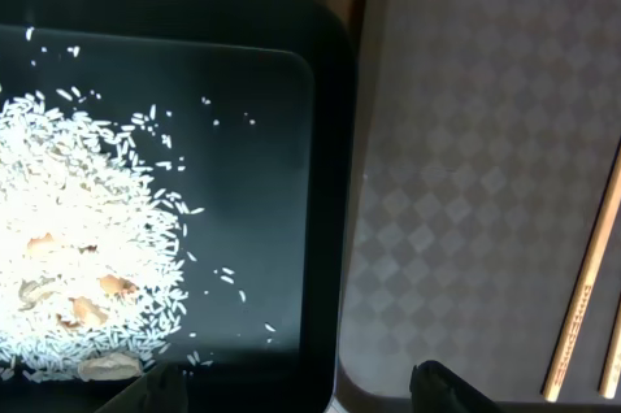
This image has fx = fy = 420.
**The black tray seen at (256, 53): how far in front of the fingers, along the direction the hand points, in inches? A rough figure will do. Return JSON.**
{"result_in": 6}

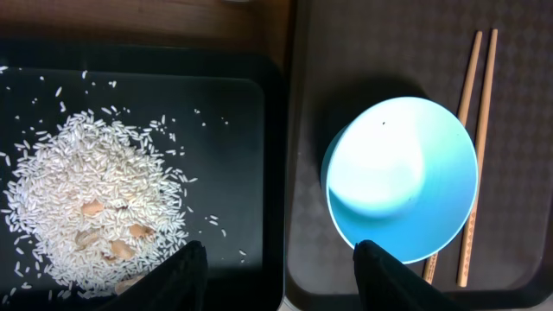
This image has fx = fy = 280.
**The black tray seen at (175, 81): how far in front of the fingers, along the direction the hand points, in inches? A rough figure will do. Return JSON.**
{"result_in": 5}

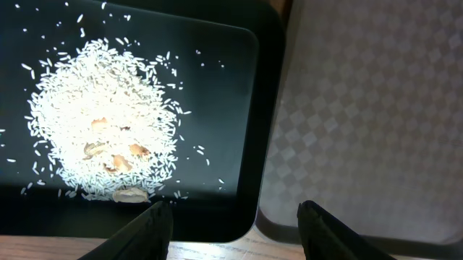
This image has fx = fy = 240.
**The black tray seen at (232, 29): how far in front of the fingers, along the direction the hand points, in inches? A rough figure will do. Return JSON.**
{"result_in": 6}

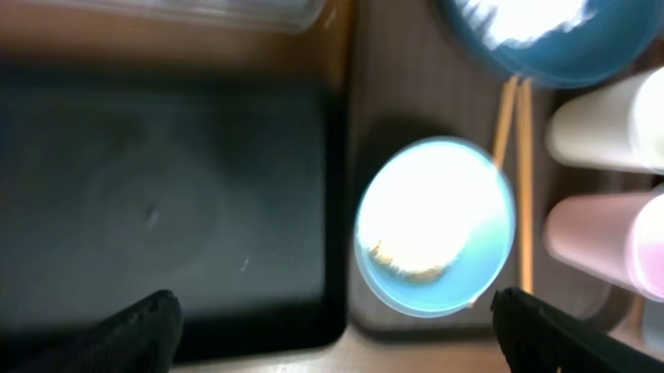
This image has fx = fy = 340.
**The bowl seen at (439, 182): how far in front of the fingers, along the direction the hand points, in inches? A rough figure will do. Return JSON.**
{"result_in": 7}

